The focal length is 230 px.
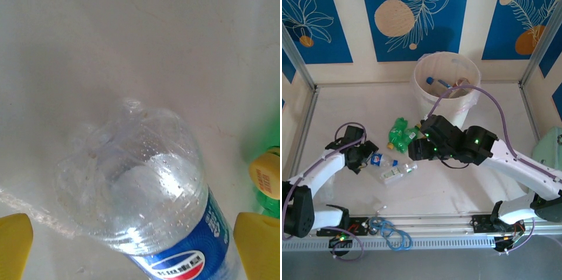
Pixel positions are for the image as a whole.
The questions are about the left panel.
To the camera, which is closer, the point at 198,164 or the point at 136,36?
the point at 136,36

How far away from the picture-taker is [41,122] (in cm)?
11.5

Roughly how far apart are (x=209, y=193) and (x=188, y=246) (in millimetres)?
25

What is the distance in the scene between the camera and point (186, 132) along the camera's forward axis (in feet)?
0.501

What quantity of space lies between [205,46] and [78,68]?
7.8 centimetres

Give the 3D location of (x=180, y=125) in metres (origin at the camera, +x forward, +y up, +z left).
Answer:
(0.149, 0.009, -0.026)

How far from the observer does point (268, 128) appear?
7.22 inches

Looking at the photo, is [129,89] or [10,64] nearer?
[10,64]

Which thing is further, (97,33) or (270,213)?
(270,213)

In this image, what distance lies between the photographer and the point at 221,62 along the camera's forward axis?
0.488 feet

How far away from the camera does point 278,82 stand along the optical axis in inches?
6.82

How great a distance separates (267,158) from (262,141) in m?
0.036

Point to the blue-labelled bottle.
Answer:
(143,192)

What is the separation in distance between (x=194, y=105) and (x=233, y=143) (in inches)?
1.90

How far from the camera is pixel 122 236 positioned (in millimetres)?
87

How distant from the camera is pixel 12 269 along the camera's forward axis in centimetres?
7.9

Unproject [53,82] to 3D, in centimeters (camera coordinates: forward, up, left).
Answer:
(11.2, 2.9, 4.3)

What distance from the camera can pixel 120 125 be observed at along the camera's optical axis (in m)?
0.132
